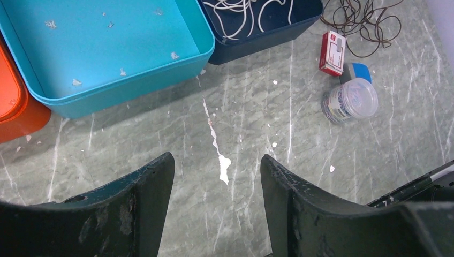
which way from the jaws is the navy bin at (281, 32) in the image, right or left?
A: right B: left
A
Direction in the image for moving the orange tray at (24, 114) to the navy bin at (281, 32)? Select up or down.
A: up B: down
A
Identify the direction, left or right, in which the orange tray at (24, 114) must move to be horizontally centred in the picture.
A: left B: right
B
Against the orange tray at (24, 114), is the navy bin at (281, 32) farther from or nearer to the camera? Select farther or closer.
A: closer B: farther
B
